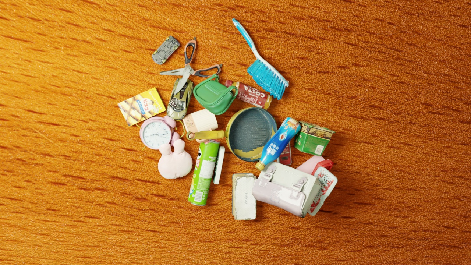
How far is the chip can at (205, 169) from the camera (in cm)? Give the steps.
Edges: (210, 140), (196, 205)
Physical span across the view ≈ 23.7 cm
Span in the image = √((210 − 196)² + (205 − 140)²) = 66 px
Focal length ≈ 340 px
Depth = focal length × physical span / span in the image = 340 × 23.7 / 66 = 122.1 cm
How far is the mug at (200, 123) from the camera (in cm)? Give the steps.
Edges: (183, 118), (207, 140)
Physical span across the view ≈ 11.1 cm
Span in the image = √((207 − 183)² + (140 − 118)²) = 33 px
Depth = focal length × physical span / span in the image = 340 × 11.1 / 33 = 114.4 cm
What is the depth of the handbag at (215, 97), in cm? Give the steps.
Edges: (196, 85), (229, 107)
Physical span across the view ≈ 13.3 cm
Span in the image = √((229 − 196)² + (107 − 85)²) = 40 px
Depth = focal length × physical span / span in the image = 340 × 13.3 / 40 = 113.0 cm
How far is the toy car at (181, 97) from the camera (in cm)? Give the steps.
Edges: (188, 79), (176, 119)
Physical span across the view ≈ 14.5 cm
Span in the image = √((188 − 176)² + (119 − 79)²) = 42 px
Depth = focal length × physical span / span in the image = 340 × 14.5 / 42 = 117.4 cm
